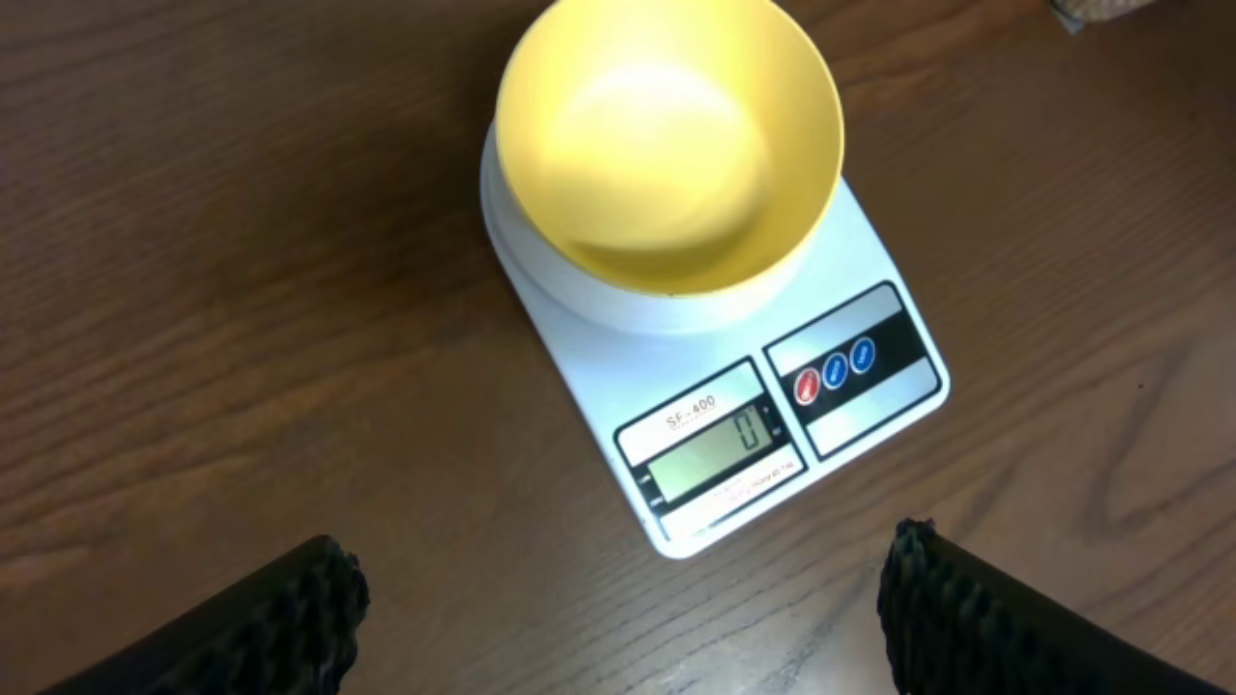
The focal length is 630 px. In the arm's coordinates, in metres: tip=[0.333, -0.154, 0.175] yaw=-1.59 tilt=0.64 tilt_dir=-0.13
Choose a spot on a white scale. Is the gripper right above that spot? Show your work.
White scale: at (730, 408)
Spot straight below the gripper: (583, 501)
Gap right in the picture ≈ 0.060 m
Gap up in the picture ≈ 0.040 m
Picture right, in the arm's axes = (cos(yaw), sin(yaw)) = (cos(-1.59), sin(-1.59)) = (-0.019, -1.000)
Picture up, in the arm's axes = (-sin(yaw), cos(yaw)) = (1.000, -0.019)
Move = gap right · picture right + gap up · picture up = 0.060 · (-0.019, -1.000) + 0.040 · (1.000, -0.019) = (0.039, -0.061) m
Goal = tip + move = (0.333, -0.154) + (0.039, -0.061) = (0.372, -0.215) m
Length of the move = √(0.039² + (-0.061)²) = 0.072 m
Lined up (within 0.02 m)? 0.072 ≥ 0.02, so no
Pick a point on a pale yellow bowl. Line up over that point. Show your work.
Pale yellow bowl: at (671, 138)
Spot straight below the gripper: (583, 501)
Gap right in the picture ≈ 0.031 m
Gap up in the picture ≈ 0.147 m
Picture right, in the arm's axes = (cos(yaw), sin(yaw)) = (cos(-1.59), sin(-1.59)) = (-0.019, -1.000)
Picture up, in the arm's axes = (-sin(yaw), cos(yaw)) = (1.000, -0.019)
Move = gap right · picture right + gap up · picture up = 0.031 · (-0.019, -1.000) + 0.147 · (1.000, -0.019) = (0.146, -0.034) m
Goal = tip + move = (0.333, -0.154) + (0.146, -0.034) = (0.479, -0.188) m
Length of the move = √(0.146² + (-0.034)²) = 0.150 m
Lined up before moving (within 0.02 m)? 0.150 ≥ 0.02, so no
